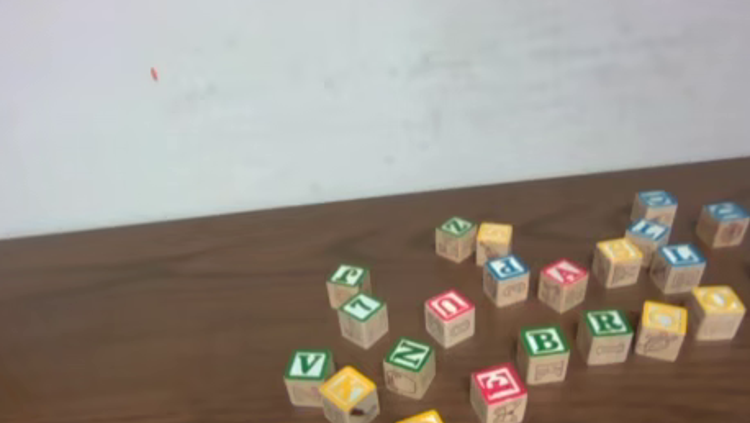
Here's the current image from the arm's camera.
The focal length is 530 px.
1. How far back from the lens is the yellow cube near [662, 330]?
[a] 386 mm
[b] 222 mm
[a]
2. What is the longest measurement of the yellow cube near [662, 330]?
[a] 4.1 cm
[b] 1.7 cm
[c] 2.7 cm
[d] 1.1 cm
[a]
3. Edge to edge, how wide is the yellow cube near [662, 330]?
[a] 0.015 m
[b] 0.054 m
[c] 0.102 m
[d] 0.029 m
[d]
